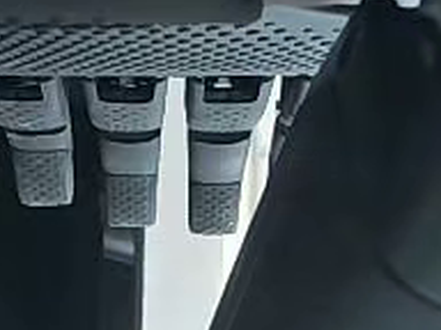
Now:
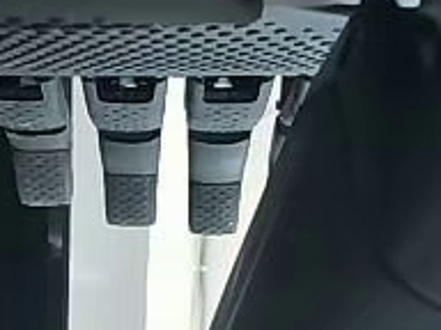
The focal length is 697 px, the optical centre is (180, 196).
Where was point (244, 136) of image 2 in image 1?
on the gripper
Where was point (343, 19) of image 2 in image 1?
on the gripper
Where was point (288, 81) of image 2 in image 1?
on the gripper
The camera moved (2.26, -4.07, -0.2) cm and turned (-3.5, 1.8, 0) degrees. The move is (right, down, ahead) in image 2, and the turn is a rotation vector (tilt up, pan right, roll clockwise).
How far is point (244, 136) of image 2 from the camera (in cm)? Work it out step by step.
In image 1: it moves with the camera, so can't triangulate
Depth ≈ 16.7 cm
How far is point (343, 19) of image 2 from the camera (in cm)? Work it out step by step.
In image 1: it moves with the camera, so can't triangulate
Depth ≈ 8.9 cm
